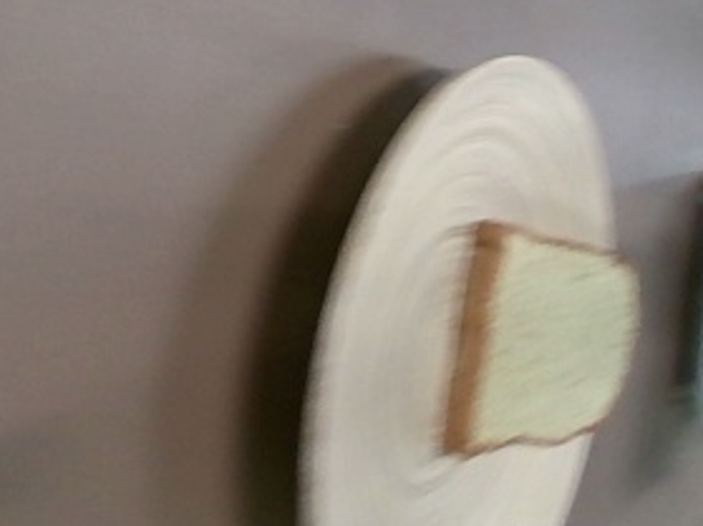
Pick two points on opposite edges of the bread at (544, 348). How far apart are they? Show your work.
Physical span ≈ 10.5 cm
Edges: (531, 441), (561, 242)
Apparent span = √((561 - 531)² + (441 - 242)²) = 201 px
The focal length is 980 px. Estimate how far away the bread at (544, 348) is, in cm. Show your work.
Depth = focal length × physical span / apparent span = 980 × 10.5 / 201 = 51.2 cm
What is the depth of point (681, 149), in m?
0.851
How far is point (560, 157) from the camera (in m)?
0.534
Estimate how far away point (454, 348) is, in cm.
46.4
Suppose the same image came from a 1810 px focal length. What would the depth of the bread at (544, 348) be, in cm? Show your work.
Depth = focal length × physical span / apparent span = 1810 × 10.5 / 201 = 94.6 cm
